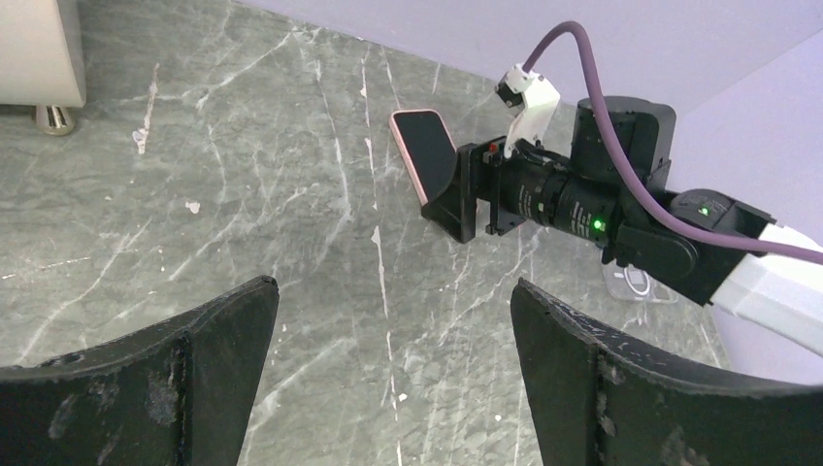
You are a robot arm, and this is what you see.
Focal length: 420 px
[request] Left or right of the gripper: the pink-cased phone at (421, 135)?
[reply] right
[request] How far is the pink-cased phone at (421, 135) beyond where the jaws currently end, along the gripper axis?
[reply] 35 cm
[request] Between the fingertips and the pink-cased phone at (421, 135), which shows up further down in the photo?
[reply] the fingertips
